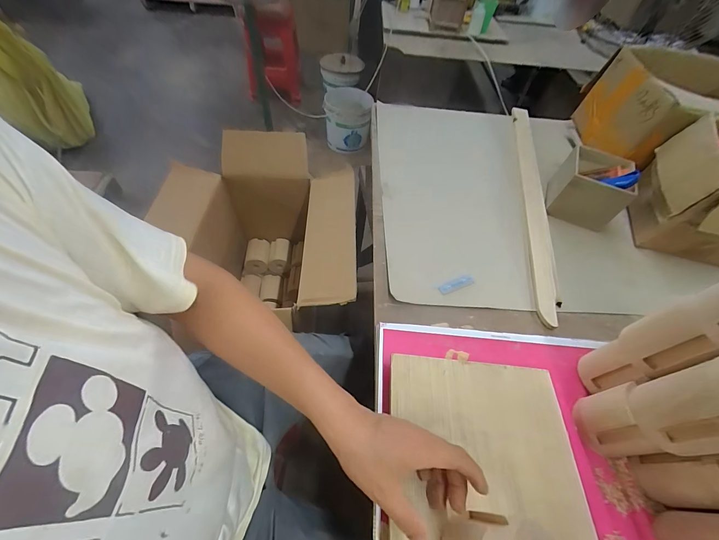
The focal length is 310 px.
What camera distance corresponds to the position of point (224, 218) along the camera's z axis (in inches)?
37.24

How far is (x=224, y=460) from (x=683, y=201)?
0.864 meters

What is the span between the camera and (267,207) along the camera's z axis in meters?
0.976

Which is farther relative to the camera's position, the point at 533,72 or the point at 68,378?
the point at 533,72

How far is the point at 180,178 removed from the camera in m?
0.851

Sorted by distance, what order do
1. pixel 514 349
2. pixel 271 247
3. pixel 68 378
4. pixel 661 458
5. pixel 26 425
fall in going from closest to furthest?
pixel 26 425, pixel 68 378, pixel 661 458, pixel 514 349, pixel 271 247

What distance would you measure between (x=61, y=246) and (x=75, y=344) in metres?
0.069

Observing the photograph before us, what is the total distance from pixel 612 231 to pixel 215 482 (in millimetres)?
848

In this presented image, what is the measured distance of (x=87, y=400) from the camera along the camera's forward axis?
0.193m

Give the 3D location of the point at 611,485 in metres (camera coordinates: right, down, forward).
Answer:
(0.334, 0.285, 0.405)

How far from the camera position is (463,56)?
50.65 inches

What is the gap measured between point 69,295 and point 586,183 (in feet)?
2.644

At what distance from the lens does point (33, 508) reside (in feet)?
0.527

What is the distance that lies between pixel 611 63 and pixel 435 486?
3.340 feet

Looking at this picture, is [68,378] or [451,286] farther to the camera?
[451,286]

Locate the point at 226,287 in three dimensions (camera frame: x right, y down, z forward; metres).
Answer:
(-0.161, 0.021, 0.370)

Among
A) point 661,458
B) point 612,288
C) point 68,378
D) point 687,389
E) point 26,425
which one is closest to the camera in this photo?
point 26,425

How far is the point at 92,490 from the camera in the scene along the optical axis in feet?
0.623

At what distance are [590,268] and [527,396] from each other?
41.8 cm

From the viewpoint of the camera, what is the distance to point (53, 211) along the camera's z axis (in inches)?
8.15

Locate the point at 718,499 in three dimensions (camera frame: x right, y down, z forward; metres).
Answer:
(0.391, 0.249, 0.333)

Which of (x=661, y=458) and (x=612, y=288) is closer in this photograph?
(x=661, y=458)

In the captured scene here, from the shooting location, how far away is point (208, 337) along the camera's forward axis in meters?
0.376
